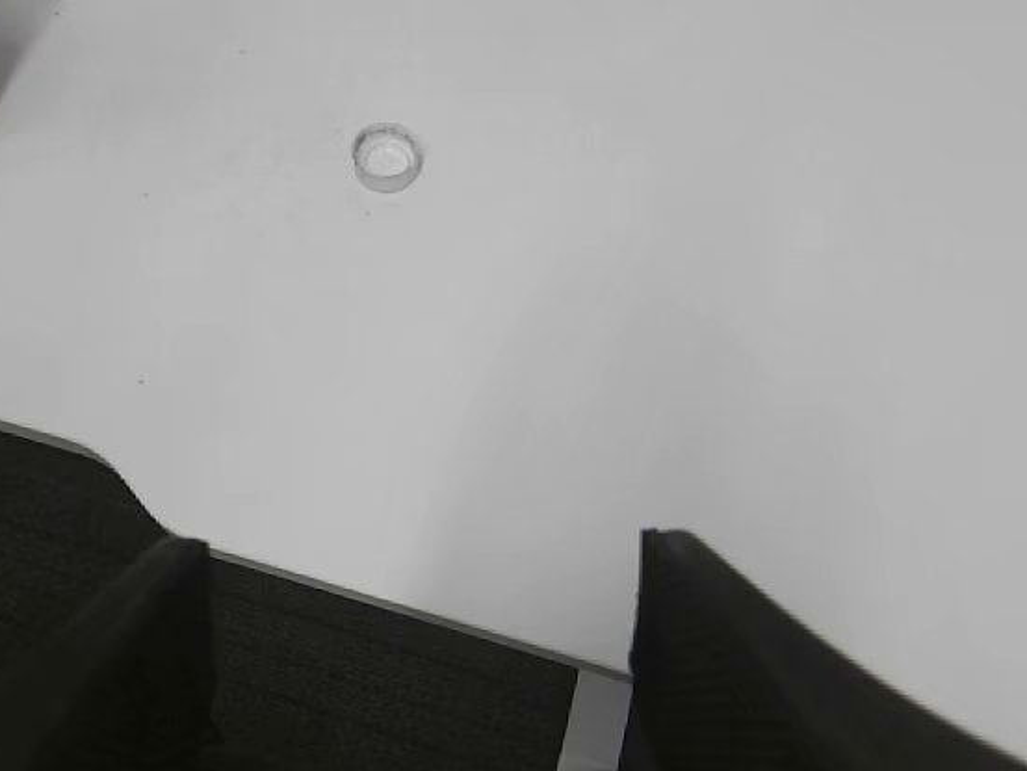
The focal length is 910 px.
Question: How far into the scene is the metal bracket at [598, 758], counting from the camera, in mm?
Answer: The depth is 933 mm.

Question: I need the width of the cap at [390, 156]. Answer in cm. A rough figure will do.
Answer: Somewhere near 3 cm.

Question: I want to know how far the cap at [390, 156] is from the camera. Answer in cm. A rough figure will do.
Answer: Roughly 41 cm from the viewpoint.

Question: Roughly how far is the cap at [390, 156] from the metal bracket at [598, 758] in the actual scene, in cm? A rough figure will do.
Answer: roughly 72 cm

